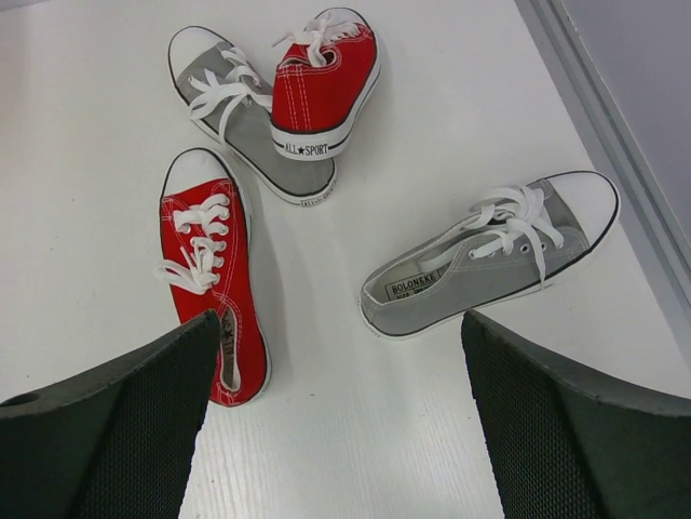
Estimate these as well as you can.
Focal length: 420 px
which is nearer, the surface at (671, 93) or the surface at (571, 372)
surface at (571, 372)
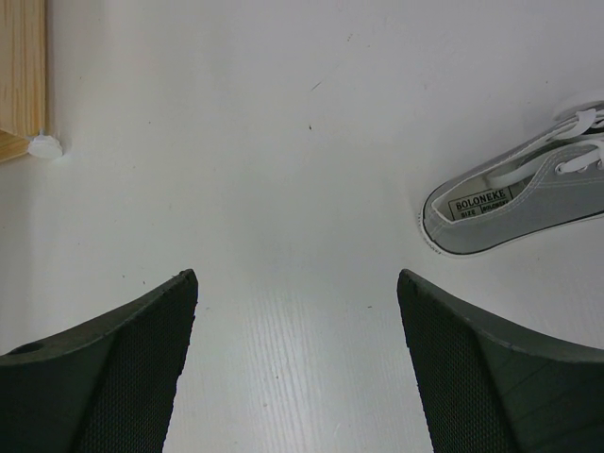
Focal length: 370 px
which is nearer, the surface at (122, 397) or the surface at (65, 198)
surface at (122, 397)
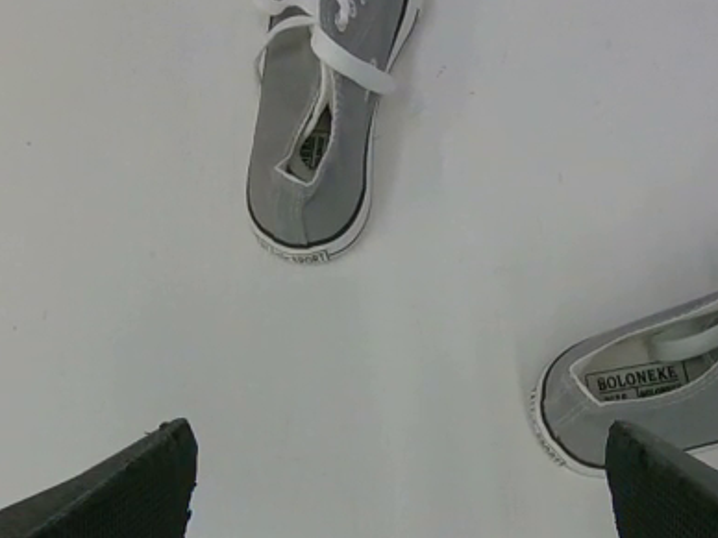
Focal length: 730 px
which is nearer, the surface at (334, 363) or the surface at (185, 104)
surface at (334, 363)
